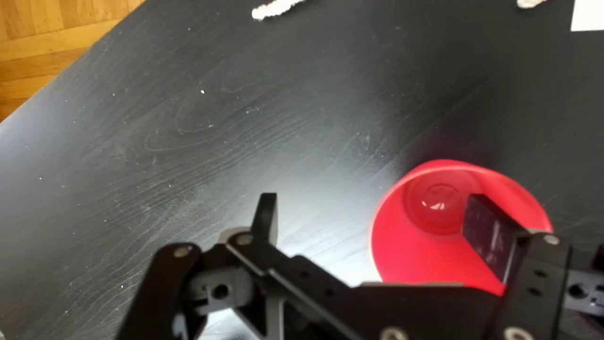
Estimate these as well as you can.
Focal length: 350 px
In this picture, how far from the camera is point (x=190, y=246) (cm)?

About 11.0 cm.

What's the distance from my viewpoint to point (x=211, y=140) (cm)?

About 28.3 cm.

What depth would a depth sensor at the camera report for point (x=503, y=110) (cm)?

About 21.5 cm.

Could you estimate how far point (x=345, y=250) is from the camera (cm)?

About 26.5 cm.

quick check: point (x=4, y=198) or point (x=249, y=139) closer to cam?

Point (x=249, y=139).

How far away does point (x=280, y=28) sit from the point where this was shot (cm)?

About 24.9 cm.

